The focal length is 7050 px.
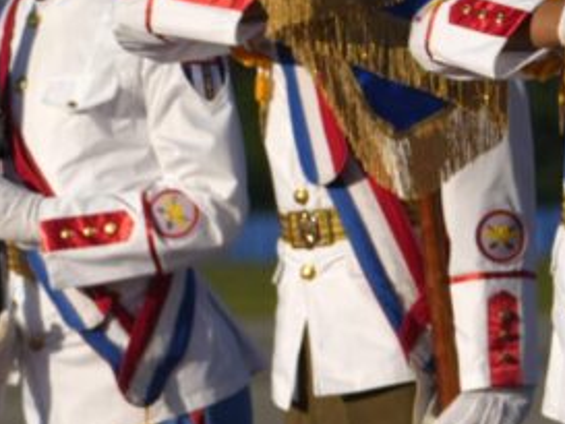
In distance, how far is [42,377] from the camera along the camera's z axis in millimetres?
14415

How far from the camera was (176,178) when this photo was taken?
14007mm

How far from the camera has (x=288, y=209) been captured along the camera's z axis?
13323 millimetres

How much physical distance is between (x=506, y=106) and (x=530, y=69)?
652 mm

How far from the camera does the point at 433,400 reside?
42.0ft

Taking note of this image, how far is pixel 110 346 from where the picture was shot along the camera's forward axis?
14.2 m

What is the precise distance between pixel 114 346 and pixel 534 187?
1480 mm

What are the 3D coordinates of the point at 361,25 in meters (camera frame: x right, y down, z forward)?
(0.14, -0.33, 12.55)

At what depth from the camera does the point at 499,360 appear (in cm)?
1246

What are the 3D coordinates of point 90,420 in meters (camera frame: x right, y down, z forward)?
(-0.39, 0.42, 14.14)

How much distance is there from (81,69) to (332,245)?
1.29 m

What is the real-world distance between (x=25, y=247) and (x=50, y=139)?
8.9 inches

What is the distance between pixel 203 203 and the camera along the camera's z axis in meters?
13.9

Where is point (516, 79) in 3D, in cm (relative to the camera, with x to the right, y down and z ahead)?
(42, -24, 1252)

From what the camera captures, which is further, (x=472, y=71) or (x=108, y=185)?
(x=108, y=185)

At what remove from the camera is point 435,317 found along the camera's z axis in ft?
41.9

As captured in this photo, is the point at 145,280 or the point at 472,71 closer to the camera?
the point at 472,71

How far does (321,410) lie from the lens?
13.1 metres

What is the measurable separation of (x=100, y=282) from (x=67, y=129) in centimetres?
45

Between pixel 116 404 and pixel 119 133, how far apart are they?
0.59 m

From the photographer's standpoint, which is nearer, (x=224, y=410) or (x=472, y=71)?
(x=472, y=71)
